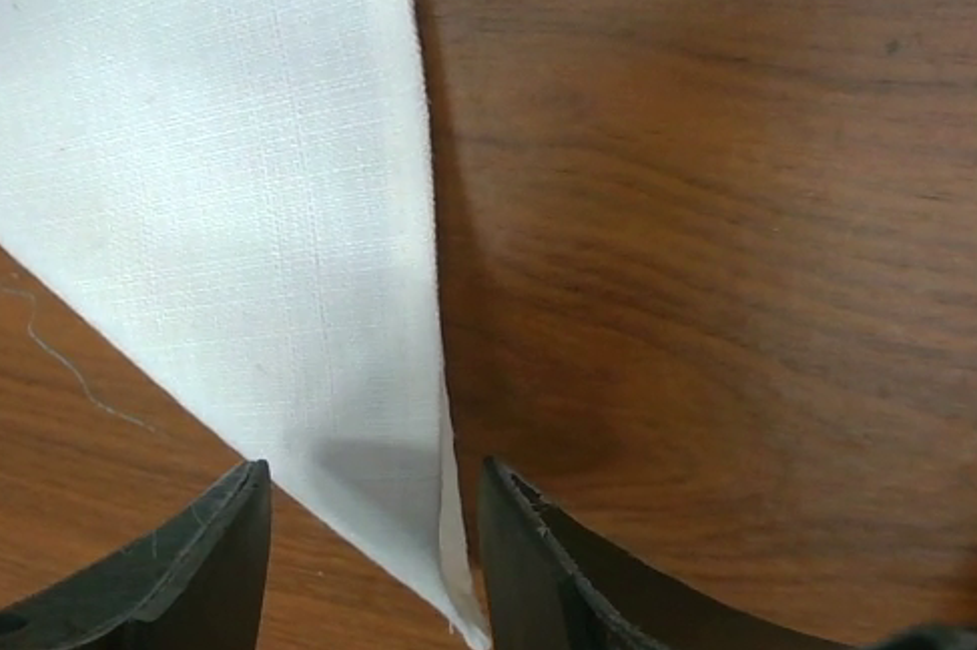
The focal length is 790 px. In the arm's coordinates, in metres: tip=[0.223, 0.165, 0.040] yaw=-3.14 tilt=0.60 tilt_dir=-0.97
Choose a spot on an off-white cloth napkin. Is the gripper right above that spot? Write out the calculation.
Off-white cloth napkin: at (159, 87)
Spot straight below the gripper: (416, 422)
Gap right in the picture ≈ -0.058 m
Gap up in the picture ≈ 0.068 m
Picture right, in the arm's axes = (cos(yaw), sin(yaw)) = (cos(-3.14), sin(-3.14)) = (-1.000, -0.002)
Picture up, in the arm's axes = (-sin(yaw), cos(yaw)) = (0.002, -1.000)
Move = gap right * picture right + gap up * picture up = -0.058 * (-1.000, -0.002) + 0.068 * (0.002, -1.000) = (0.058, -0.068) m
Target = tip + move = (0.223, 0.165) + (0.058, -0.068) = (0.281, 0.097) m
Distance to move = sqrt(0.058^2 + (-0.068)^2) = 0.089 m
Lined up (within 0.02 m)? 0.089 >= 0.02, so no
